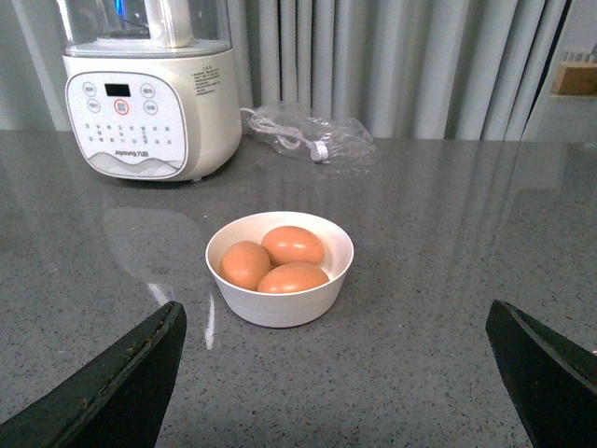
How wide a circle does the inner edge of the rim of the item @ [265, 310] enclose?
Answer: Approx. 11.2 centimetres.
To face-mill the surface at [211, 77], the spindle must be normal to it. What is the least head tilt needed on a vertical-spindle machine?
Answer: Approx. 88 deg.
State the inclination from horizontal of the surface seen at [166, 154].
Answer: Approx. 89 deg.
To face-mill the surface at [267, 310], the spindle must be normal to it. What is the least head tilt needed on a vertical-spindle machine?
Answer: Approx. 74 deg.
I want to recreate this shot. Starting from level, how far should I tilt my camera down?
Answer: Approx. 30 deg.
